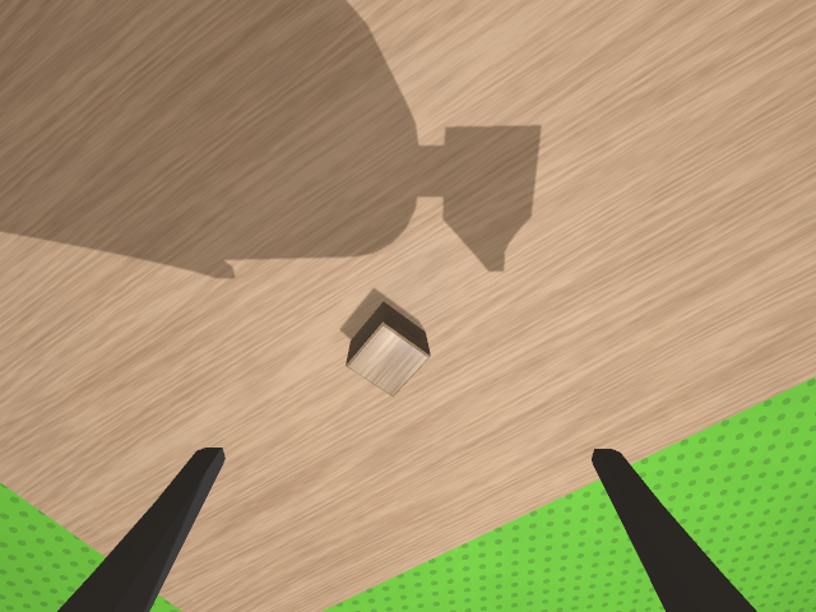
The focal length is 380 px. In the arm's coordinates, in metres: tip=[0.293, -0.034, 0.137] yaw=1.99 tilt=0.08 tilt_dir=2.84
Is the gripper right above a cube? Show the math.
Cube: at (388, 349)
Where the gripper would land: (400, 344)
Gap right in the picture ≈ -0.006 m
Gap up in the picture ≈ -0.003 m
Picture right, in the arm's axes = (cos(yaw), sin(yaw)) = (cos(1.99), sin(1.99)) = (-0.407, 0.913)
Picture up, in the arm's axes = (-sin(yaw), cos(yaw)) = (-0.913, -0.407)
Move = gap right × picture right + gap up × picture up = -0.006 × (-0.407, 0.913) + (-0.003) × (-0.913, -0.407) = (0.005, -0.004) m
Goal = tip + move = (0.293, -0.034) + (0.005, -0.004) = (0.298, -0.038) m
Distance to move = √(0.005² + (-0.004)²) = 0.006 m
Lined up (within 0.02 m)? 0.006 < 0.02, so yes
